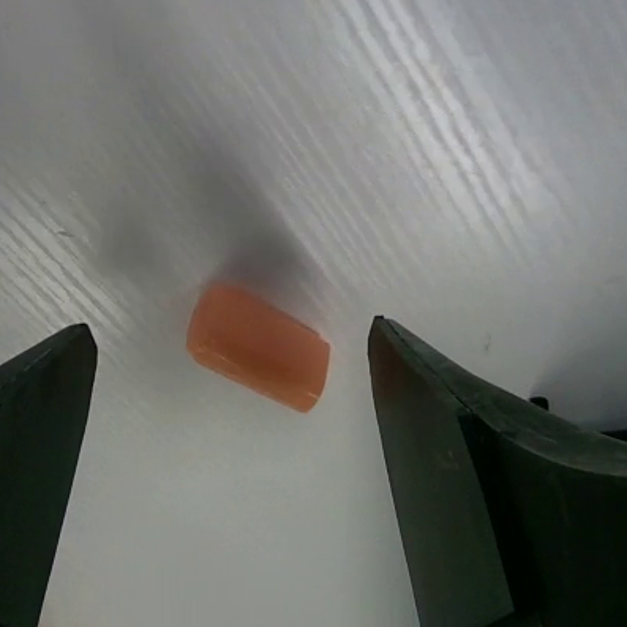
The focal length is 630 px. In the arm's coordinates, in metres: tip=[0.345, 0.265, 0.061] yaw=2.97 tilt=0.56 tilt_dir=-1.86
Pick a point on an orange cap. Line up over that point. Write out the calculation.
Orange cap: pixel (247, 341)
Going straight down, the gripper lands at: (225, 280)
Gap right in the picture: about 0.006 m
Gap up in the picture: about -0.014 m
Picture right, in the arm's axes = (cos(yaw), sin(yaw)) = (cos(2.97), sin(2.97)) = (-0.985, 0.171)
Picture up, in the arm's axes = (-sin(yaw), cos(yaw)) = (-0.171, -0.985)
Move = gap right * picture right + gap up * picture up = 0.006 * (-0.985, 0.171) + (-0.014) * (-0.171, -0.985) = (-0.004, 0.015) m
Goal = tip + move = (0.345, 0.265) + (-0.004, 0.015) = (0.341, 0.280) m
Distance to move = sqrt((-0.004)^2 + 0.015^2) = 0.016 m
Lined up before moving (within 0.02 m)? 0.016 < 0.02, so yes
